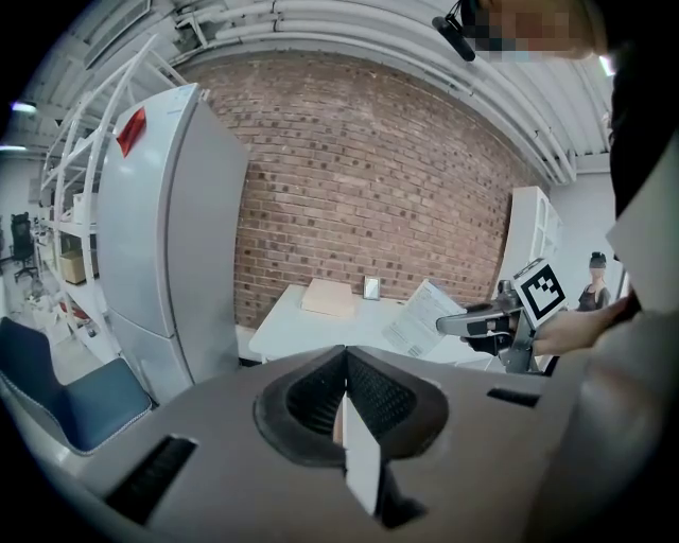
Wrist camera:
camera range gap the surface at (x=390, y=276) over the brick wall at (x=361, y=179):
15.9 centimeters
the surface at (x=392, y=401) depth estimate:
6.2 centimeters
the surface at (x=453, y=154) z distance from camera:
88.9 centimeters
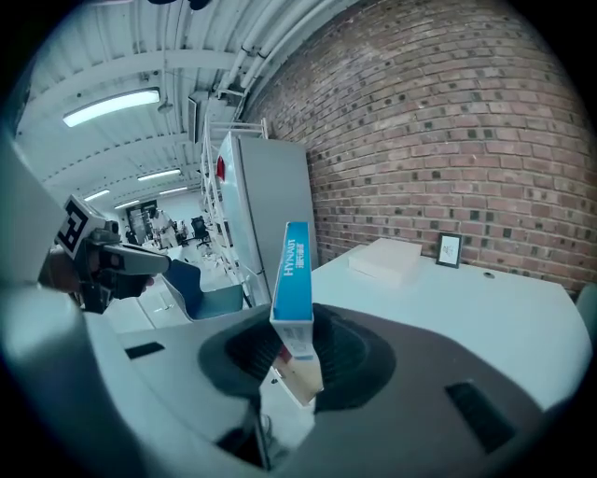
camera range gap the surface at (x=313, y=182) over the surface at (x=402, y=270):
62.2 centimeters
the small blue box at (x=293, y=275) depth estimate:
9.9 centimeters
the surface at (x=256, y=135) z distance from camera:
125.3 centimeters
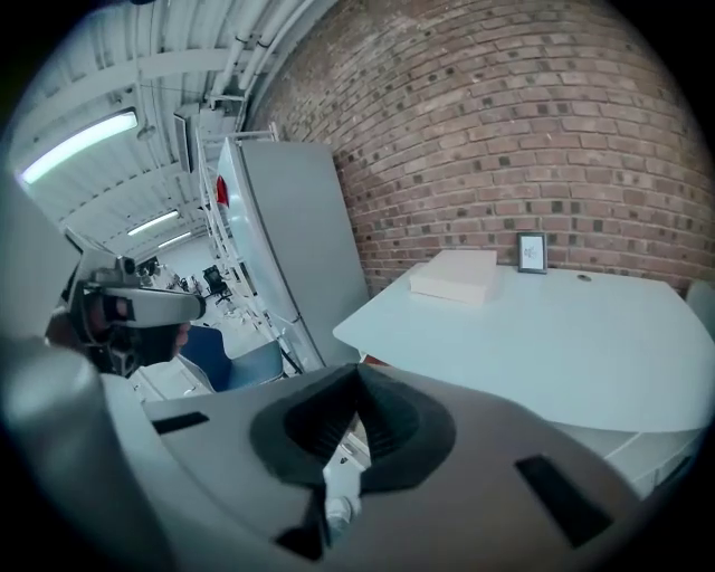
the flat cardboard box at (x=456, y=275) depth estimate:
48.5 centimeters
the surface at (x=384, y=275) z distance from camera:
103.9 centimeters
